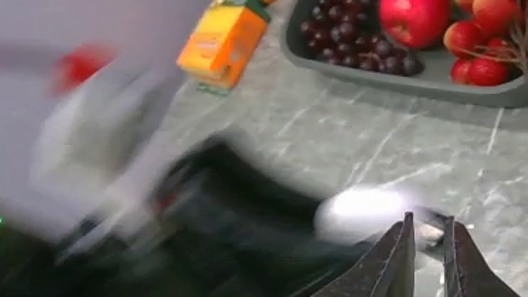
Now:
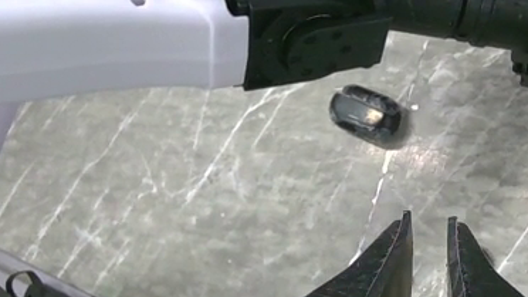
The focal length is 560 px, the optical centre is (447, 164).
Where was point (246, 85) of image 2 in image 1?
moved
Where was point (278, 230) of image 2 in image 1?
out of view
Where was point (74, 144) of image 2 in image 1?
hidden
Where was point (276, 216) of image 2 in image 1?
out of view
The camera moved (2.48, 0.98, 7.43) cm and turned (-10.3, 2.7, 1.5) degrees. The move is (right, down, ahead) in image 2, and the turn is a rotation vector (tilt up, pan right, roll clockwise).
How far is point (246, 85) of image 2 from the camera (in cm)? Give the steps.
Same point in image 1: it moved, so can't triangulate
Depth ≈ 28.0 cm
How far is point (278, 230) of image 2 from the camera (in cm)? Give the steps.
Same point in image 1: out of view, so can't triangulate
Depth ≈ 49.0 cm
